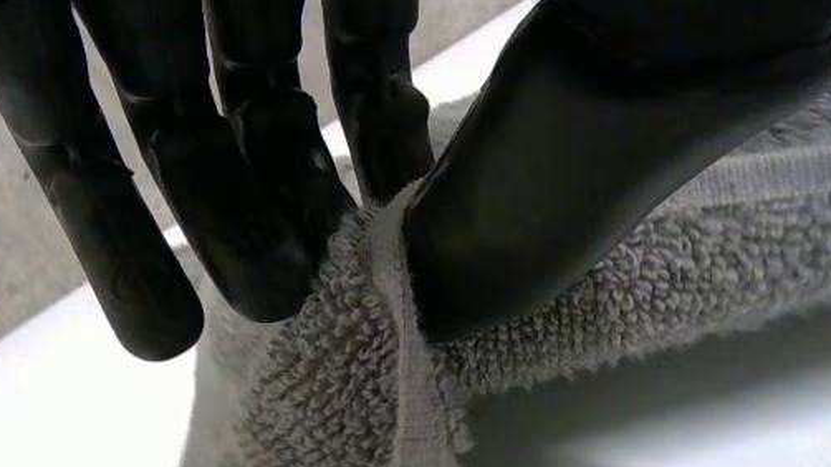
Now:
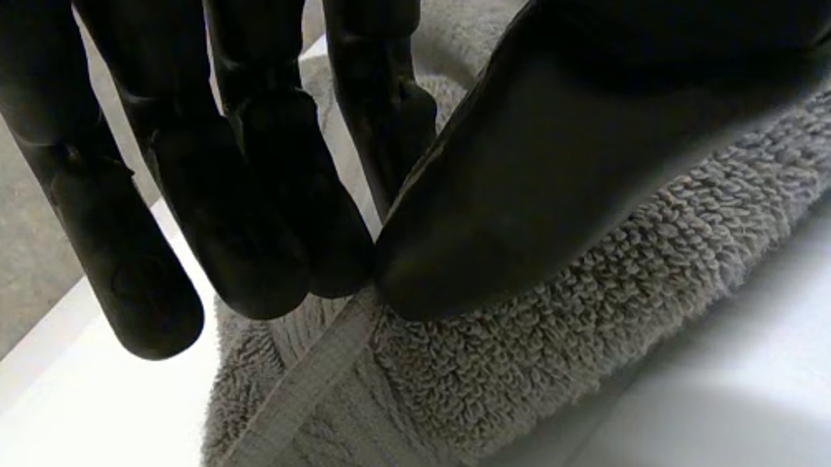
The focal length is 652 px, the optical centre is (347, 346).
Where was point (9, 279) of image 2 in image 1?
out of view
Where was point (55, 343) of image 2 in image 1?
out of view
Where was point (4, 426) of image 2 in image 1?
out of view
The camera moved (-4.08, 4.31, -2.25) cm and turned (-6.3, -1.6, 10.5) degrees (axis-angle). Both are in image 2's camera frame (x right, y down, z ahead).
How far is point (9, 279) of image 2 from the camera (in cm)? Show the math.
In image 1: out of view, so can't triangulate
Estimated depth ≈ 56.2 cm
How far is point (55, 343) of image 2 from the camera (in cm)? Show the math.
In image 1: out of view, so can't triangulate
Estimated depth ≈ 52.1 cm
